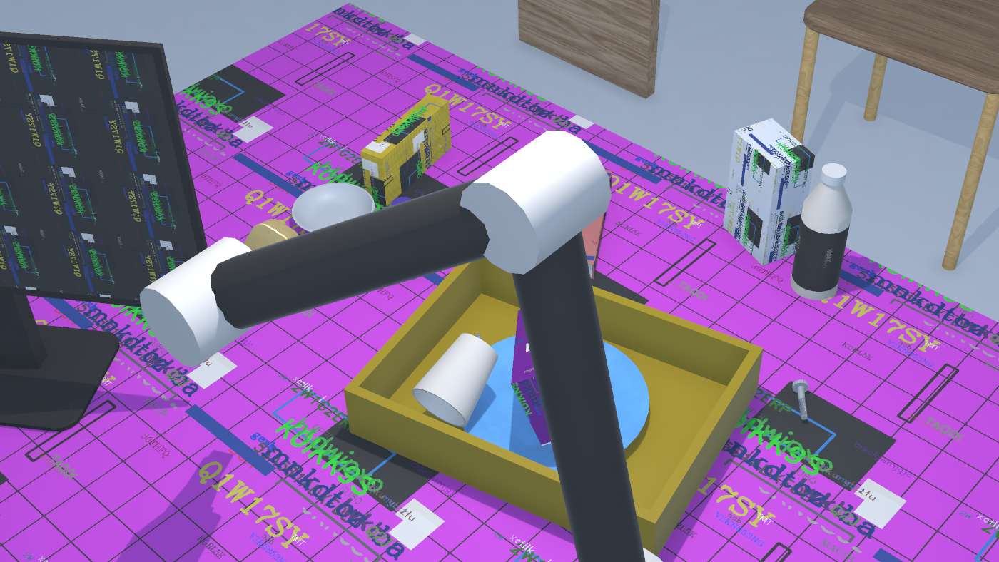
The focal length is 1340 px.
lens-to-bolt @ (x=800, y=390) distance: 163 centimeters
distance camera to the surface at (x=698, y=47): 342 centimeters
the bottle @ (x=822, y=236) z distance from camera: 170 centimeters
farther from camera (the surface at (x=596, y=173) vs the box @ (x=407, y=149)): The box @ (x=407, y=149)
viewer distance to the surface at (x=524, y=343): 156 centimeters
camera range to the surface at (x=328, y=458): 158 centimeters
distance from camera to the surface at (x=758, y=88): 327 centimeters
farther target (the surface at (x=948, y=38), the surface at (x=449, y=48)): The surface at (x=449, y=48)
